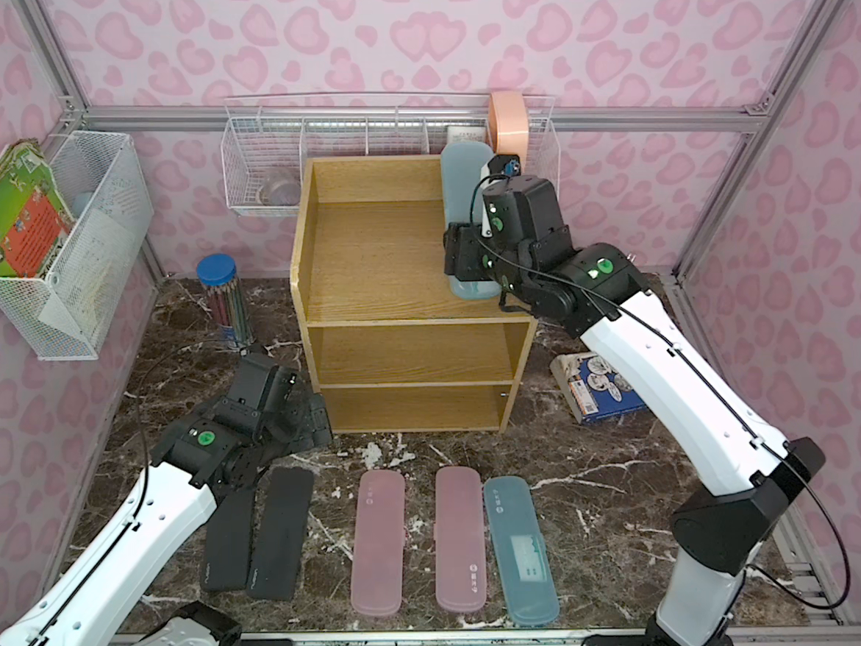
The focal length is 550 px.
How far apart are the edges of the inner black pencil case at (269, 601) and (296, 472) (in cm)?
19.9
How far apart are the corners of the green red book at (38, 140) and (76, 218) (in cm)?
13.0
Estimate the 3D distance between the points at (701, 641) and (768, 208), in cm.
76.6
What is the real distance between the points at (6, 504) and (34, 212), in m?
0.430
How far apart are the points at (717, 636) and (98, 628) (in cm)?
66.0
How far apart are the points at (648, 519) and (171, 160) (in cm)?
105.9
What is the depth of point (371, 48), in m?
0.907
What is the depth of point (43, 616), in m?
0.413
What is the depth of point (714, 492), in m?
0.474
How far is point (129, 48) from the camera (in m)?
0.896
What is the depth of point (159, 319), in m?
1.171
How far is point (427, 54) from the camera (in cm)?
91.8
